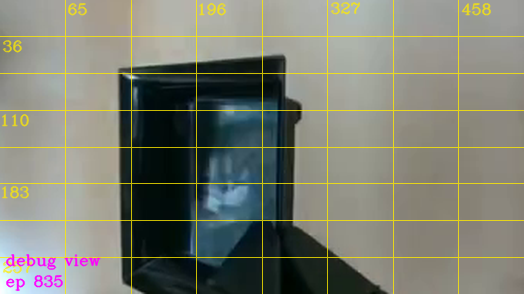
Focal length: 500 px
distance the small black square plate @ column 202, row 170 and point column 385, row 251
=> 3.6 inches
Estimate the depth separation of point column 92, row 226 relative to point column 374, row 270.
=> 1.5 inches
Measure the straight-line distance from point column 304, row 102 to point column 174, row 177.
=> 3.1 inches
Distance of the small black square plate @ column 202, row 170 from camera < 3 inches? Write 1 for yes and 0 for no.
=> 0
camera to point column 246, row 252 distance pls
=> 3.5 inches
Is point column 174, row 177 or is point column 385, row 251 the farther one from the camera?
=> point column 385, row 251
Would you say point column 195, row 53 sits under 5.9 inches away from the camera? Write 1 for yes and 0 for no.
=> 0
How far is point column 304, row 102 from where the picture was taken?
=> 8.0 inches
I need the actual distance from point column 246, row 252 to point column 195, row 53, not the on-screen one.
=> 5.5 inches
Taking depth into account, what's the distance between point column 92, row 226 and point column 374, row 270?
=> 5.2 inches
